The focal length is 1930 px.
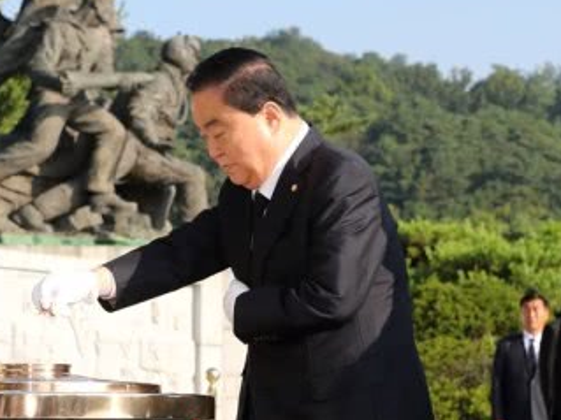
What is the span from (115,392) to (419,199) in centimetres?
3833

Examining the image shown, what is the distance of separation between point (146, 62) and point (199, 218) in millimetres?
39797

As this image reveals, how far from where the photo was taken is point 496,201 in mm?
43080

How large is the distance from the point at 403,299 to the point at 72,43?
12.6 meters

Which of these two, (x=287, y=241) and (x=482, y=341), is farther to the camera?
(x=482, y=341)

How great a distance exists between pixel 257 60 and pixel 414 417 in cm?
89

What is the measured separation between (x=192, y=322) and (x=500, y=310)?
3439 millimetres

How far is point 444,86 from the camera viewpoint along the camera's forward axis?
55500mm

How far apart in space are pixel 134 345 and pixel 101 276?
10456mm

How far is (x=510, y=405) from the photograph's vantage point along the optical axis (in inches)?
457

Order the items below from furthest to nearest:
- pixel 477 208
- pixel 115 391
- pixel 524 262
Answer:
1. pixel 477 208
2. pixel 524 262
3. pixel 115 391

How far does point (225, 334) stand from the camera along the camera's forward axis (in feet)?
51.2

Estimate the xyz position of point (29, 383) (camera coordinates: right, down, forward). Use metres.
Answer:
(-0.51, 0.35, 3.93)

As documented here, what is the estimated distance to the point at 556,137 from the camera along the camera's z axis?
4629 cm

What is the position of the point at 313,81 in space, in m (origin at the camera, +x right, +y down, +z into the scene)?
(0.91, -3.51, 52.70)

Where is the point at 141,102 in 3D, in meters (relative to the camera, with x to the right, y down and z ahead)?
(-1.20, -0.93, 16.70)

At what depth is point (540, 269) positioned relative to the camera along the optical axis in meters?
19.1

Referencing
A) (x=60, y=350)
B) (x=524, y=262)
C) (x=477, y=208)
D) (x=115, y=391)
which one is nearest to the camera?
(x=115, y=391)

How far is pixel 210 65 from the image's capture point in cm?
437

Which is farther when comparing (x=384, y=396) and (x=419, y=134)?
(x=419, y=134)

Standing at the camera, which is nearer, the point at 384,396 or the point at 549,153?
the point at 384,396

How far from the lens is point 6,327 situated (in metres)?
14.0

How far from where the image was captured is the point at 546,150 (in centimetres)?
4473
